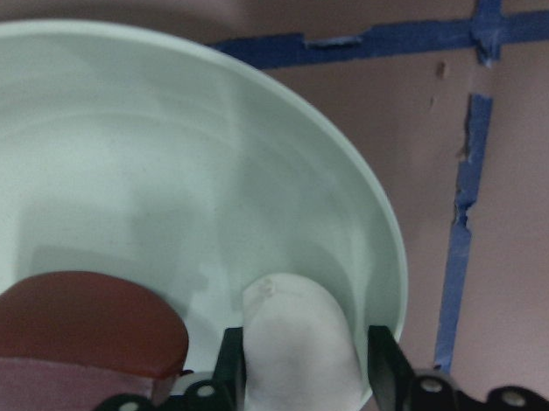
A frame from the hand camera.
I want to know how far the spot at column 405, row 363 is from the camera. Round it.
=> 13 centimetres.
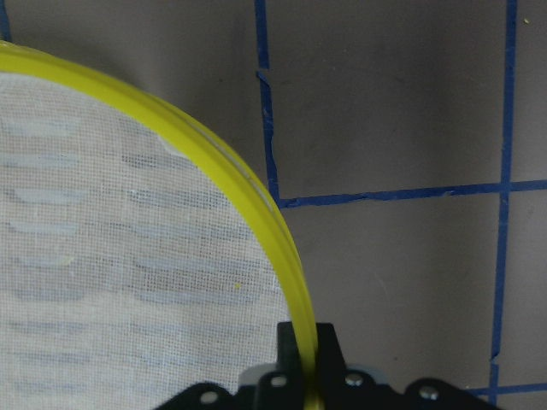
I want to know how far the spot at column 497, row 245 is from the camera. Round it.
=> 42 centimetres.
